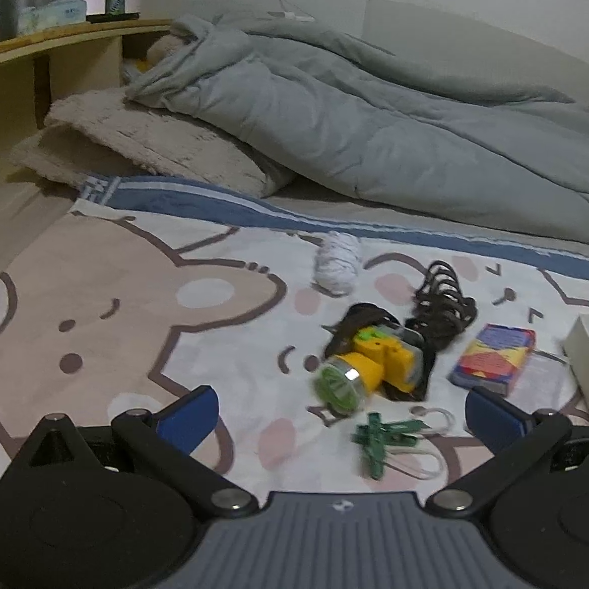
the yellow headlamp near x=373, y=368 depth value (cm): 31.2
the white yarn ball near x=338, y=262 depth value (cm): 42.3
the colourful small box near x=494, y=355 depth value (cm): 34.8
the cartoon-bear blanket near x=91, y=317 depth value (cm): 33.1
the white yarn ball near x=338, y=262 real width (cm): 5.6
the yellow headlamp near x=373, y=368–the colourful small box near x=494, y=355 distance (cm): 12.9
